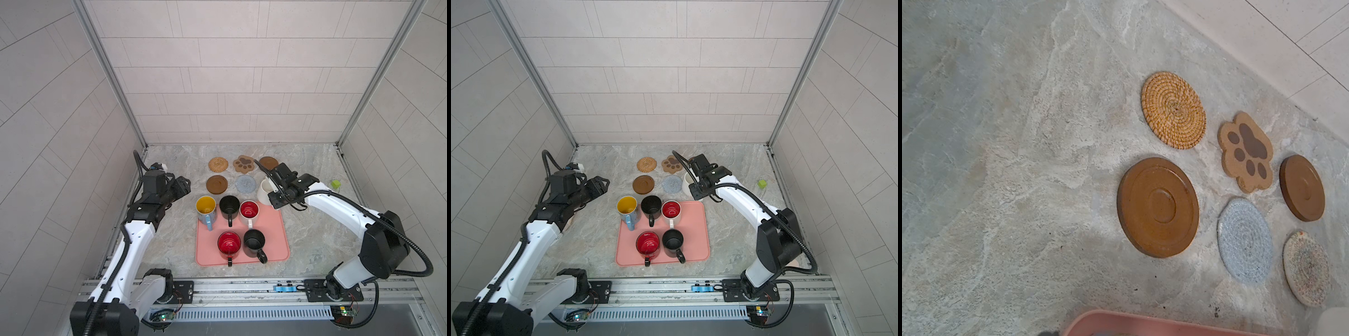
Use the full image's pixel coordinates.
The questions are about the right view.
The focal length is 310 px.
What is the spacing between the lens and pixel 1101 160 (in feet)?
1.148

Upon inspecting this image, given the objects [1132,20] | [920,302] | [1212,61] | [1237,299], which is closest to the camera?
[920,302]

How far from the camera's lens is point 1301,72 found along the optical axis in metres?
0.558

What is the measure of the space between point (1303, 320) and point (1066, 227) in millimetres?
377

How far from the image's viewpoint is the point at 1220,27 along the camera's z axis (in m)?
0.521

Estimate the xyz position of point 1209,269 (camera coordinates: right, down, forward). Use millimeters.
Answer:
(108, 120, 380)

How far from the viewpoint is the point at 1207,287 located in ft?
1.214

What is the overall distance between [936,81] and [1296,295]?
0.513 meters

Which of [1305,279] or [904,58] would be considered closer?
[904,58]

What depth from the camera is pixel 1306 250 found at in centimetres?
47.3

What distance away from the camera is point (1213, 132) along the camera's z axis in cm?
45.3

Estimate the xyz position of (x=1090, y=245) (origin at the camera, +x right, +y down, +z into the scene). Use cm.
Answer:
(-3.4, 7.4, 31.8)

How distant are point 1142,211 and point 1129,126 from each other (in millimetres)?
101

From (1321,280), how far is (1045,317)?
434 millimetres

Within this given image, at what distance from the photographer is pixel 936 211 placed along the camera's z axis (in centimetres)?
26.7

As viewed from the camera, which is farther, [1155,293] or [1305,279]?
[1305,279]

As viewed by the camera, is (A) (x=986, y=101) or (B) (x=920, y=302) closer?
(B) (x=920, y=302)

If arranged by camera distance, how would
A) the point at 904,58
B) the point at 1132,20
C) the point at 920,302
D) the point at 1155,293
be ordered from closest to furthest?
1. the point at 920,302
2. the point at 904,58
3. the point at 1155,293
4. the point at 1132,20

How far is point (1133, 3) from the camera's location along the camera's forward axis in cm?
45.0

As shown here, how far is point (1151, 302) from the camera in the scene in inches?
13.04

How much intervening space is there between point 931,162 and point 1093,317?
189mm

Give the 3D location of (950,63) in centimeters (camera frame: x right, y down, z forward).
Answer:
(-16.2, -9.2, 30.6)

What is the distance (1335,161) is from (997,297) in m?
0.656
